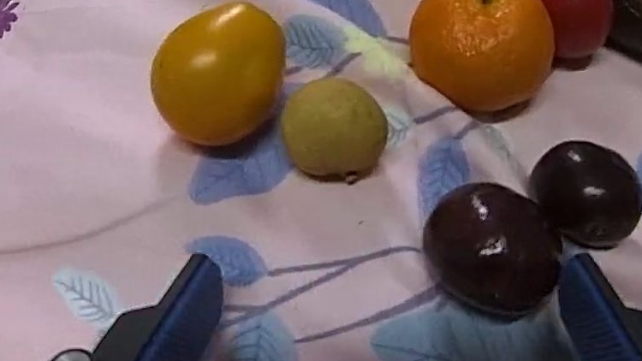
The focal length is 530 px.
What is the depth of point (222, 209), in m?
0.140
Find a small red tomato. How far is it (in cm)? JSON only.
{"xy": [578, 13], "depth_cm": 16.4}
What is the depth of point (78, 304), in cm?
12.0
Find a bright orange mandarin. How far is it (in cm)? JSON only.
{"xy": [480, 37], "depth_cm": 14.6}
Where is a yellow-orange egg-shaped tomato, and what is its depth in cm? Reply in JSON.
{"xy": [216, 73], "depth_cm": 13.5}
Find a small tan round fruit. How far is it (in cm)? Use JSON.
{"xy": [336, 126], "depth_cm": 13.7}
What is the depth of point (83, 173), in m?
0.143
